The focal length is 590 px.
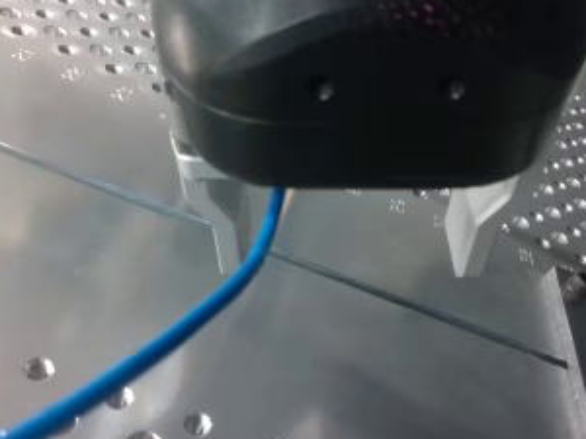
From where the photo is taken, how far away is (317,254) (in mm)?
208

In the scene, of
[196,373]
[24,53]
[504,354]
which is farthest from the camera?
[24,53]

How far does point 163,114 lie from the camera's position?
23.9 centimetres

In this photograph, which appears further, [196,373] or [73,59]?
[73,59]

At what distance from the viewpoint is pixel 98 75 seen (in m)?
0.244

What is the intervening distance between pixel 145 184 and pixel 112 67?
0.074 m

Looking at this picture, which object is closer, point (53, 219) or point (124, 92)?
point (53, 219)

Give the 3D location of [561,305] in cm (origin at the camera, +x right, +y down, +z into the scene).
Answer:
(10.4, 3.3, 22.8)

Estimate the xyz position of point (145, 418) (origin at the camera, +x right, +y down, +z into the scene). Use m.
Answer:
(-0.036, 0.048, 0.144)

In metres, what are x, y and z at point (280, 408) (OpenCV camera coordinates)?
(-0.003, 0.051, 0.158)

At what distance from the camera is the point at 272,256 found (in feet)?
0.659

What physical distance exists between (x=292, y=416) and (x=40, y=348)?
66 mm

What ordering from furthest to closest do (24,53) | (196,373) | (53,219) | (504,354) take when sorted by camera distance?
(24,53), (504,354), (53,219), (196,373)

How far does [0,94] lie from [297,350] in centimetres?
13.9

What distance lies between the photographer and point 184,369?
157mm

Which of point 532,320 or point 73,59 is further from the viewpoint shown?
point 73,59

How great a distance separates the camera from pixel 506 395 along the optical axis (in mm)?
189

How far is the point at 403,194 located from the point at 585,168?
5.79 inches

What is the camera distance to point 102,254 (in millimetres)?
177

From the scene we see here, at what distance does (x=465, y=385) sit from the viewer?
0.186m

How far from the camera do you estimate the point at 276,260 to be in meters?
0.200

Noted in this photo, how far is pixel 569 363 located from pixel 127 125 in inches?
7.20

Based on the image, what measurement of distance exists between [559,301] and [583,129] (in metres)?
0.197
